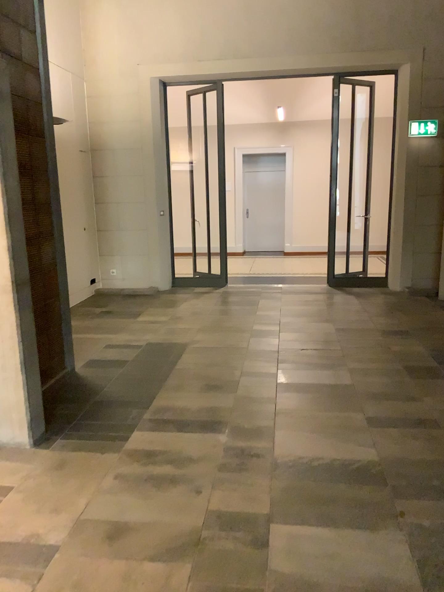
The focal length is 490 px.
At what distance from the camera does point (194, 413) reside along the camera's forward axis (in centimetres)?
340

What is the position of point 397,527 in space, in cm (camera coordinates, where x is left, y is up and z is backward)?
(-80, -107, -222)

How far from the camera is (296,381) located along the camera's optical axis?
12.8 ft

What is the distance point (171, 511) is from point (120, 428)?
3.18 ft

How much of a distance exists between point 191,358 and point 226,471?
189cm

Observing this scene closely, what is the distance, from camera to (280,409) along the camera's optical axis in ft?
11.2

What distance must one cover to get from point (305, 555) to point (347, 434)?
1.09 m

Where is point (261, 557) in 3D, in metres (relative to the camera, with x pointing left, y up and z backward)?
(-0.17, -1.12, -2.06)

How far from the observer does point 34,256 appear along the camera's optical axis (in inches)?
150

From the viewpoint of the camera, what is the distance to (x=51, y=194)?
389cm

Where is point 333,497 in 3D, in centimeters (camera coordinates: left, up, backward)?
(-55, -103, -244)

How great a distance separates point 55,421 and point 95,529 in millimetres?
1225

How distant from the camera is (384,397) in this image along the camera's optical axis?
3.58 m

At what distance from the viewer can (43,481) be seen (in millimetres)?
2648

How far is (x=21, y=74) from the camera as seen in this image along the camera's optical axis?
11.7 ft

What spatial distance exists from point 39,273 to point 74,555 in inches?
90.4

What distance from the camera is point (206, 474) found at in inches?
105

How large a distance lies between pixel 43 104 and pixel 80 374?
2.19 metres
